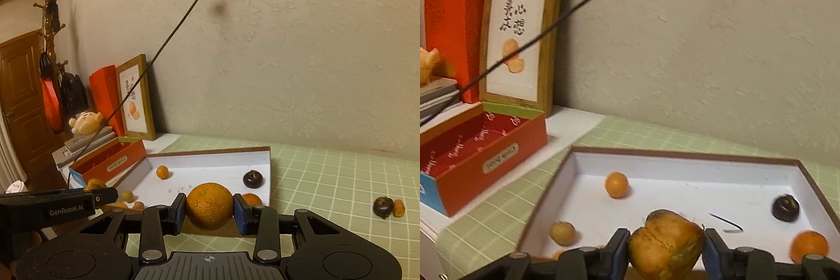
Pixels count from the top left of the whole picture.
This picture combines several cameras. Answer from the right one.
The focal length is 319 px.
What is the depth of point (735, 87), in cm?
54.8
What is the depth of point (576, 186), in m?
0.416
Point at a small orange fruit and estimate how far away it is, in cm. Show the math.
Position in the image: (616, 185)
Edges: (613, 171), (620, 199)
Apparent span = √((620 - 613)² + (199 - 171)²) = 29 px
True span ≈ 3.5 cm
Depth = focal length × true span / apparent span = 319 × 3.5 / 29 = 38.5 cm
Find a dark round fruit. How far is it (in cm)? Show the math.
Position in the image: (785, 208)
Edges: (785, 193), (785, 222)
Apparent span = 222 - 193 = 29 px
True span ≈ 3.5 cm
Depth = focal length × true span / apparent span = 319 × 3.5 / 29 = 38.5 cm
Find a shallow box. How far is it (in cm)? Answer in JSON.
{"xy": [810, 199], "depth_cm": 37.9}
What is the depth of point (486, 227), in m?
0.322
